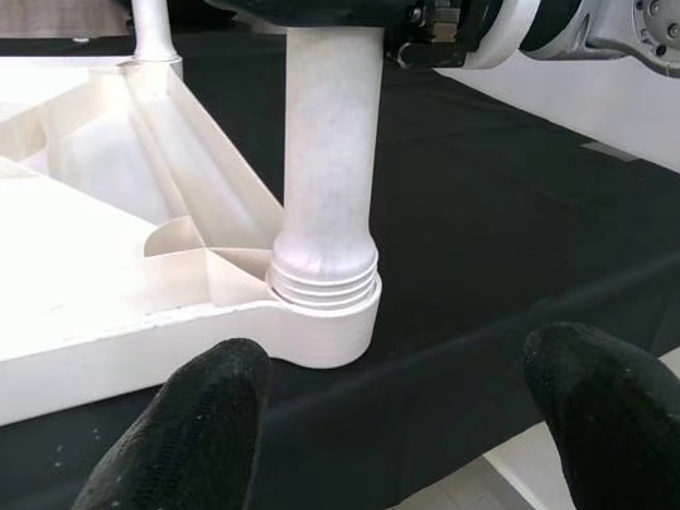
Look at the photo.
For a two-finger grasp, how wide is the thick white leg at pixel (326, 253)?
A: 27.8 cm B: 14.1 cm C: 7.1 cm D: 3.6 cm
D: 3.6 cm
What is the longest dimension of the thick white leg at pixel (326, 253)?
A: 4.9 cm B: 10.7 cm C: 2.3 cm
B: 10.7 cm
How far into the scene is the thick white leg at pixel (326, 253), counting from the camera?
A: 22.0 cm B: 49.2 cm C: 32.9 cm
A: 22.0 cm
